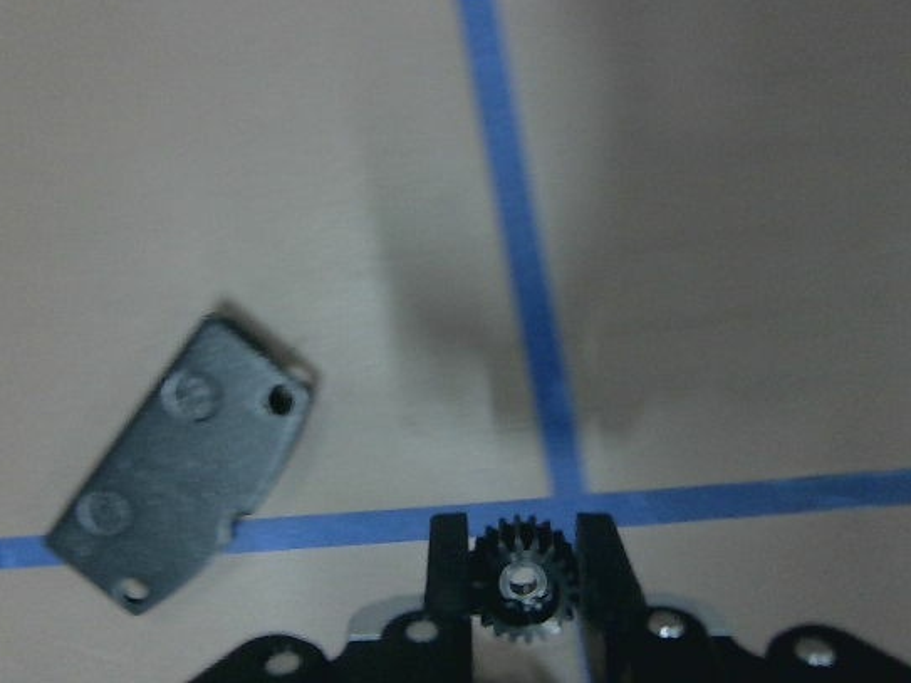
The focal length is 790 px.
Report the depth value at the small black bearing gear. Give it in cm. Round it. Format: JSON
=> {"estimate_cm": 15}
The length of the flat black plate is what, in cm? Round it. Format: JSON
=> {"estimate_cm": 9}
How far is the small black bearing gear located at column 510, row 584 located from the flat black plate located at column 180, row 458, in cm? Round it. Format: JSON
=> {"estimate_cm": 11}
